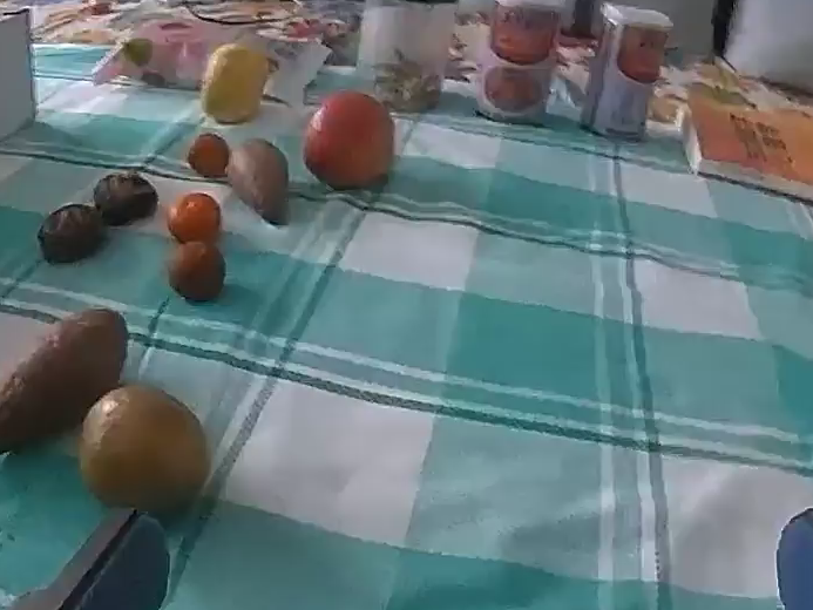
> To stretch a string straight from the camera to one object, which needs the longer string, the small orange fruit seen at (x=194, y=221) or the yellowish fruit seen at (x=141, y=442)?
The small orange fruit
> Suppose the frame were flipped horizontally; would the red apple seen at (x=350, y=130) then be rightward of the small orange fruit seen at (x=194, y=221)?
No
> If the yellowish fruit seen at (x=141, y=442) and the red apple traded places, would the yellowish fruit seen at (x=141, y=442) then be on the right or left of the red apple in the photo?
Right
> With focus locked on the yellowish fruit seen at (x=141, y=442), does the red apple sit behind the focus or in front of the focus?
Behind the focus
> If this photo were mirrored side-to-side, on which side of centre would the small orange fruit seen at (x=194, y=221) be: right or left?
Right
